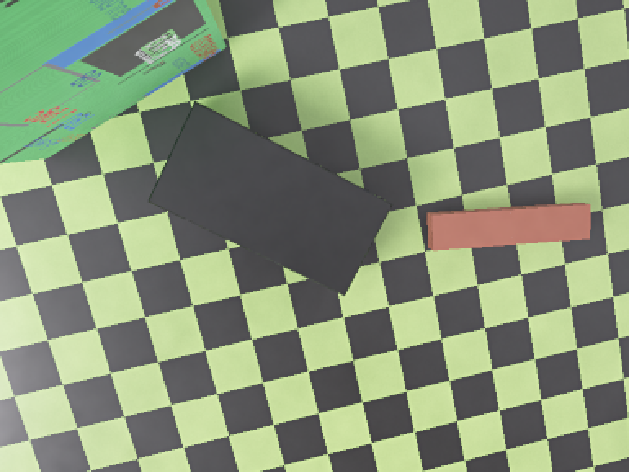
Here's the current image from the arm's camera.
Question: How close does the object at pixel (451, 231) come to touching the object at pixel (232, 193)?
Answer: ~2.6 cm

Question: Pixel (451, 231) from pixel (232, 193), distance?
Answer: ~11.7 cm

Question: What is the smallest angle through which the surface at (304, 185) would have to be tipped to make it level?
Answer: ~0°

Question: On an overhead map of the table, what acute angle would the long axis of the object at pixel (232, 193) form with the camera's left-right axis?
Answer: ~27°

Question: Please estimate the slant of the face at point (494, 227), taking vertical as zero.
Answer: ~90°

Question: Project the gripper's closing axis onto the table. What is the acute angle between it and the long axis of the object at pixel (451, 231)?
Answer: ~3°

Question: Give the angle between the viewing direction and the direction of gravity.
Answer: ~9°

